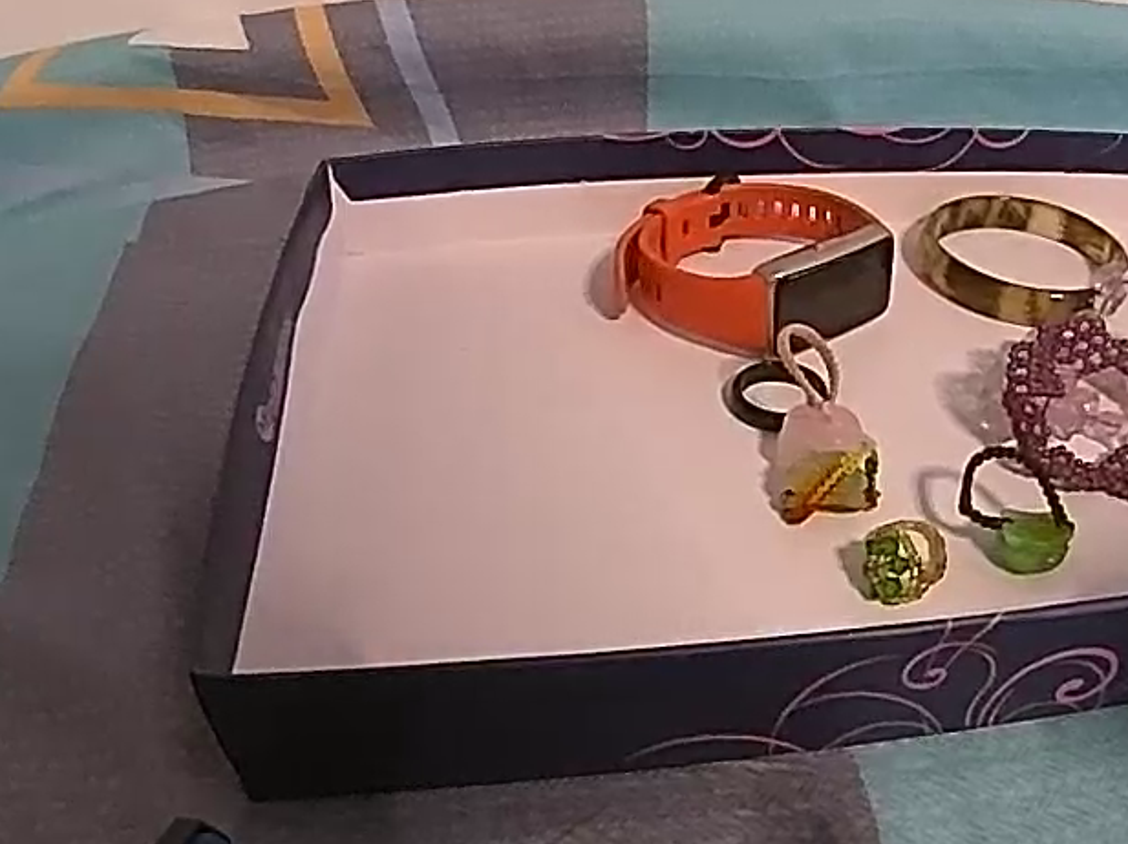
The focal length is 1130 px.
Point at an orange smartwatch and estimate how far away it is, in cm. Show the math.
Position in the image: (830, 287)
Edges: (614, 257), (893, 276)
Apparent size = sqrt((893 - 614)**2 + (276 - 257)**2) = 280 px
Physical size ~ 7.0 cm
Depth = focal length * physical size / apparent size = 1130 * 7.0 / 280 = 28.2 cm
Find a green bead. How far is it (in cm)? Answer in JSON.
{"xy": [1024, 543], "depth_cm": 21.4}
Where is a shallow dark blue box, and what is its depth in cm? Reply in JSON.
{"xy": [313, 726], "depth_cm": 16.3}
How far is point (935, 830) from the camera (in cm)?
17.6
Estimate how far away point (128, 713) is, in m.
0.184
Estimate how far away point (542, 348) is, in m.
0.269
